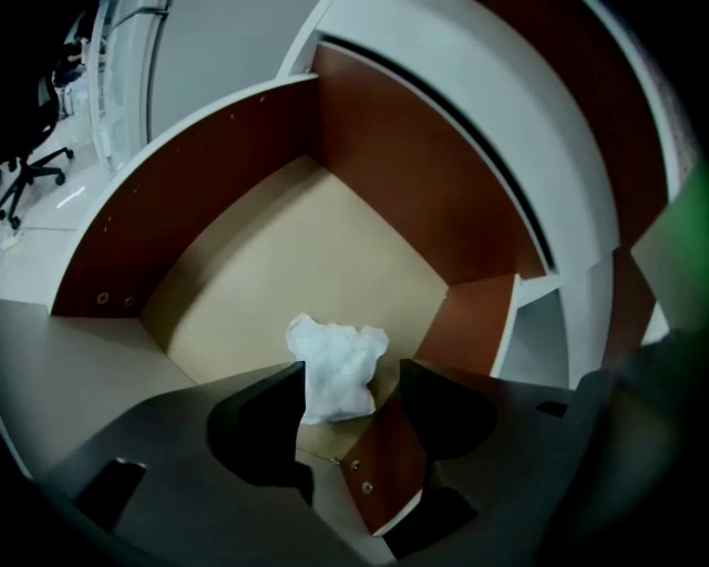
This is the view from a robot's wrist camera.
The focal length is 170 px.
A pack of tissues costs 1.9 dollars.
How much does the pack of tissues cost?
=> 1.9 dollars
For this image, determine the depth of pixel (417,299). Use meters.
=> 0.21 meters
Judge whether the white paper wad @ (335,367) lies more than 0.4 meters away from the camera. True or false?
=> false
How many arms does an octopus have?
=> Eight
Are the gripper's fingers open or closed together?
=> Open, with a gap between them
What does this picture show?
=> It shows a gripper reaching over an open brown-sided compartment with a crumpled white item inside.
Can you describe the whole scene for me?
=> A wide-angle camera looks down past two dark gripper fingers into a compartment with reddish-brown sides and a tan base. A crumpled white item lies inside it, near the fingers. An office chair stands on a pale floor in the upper left.
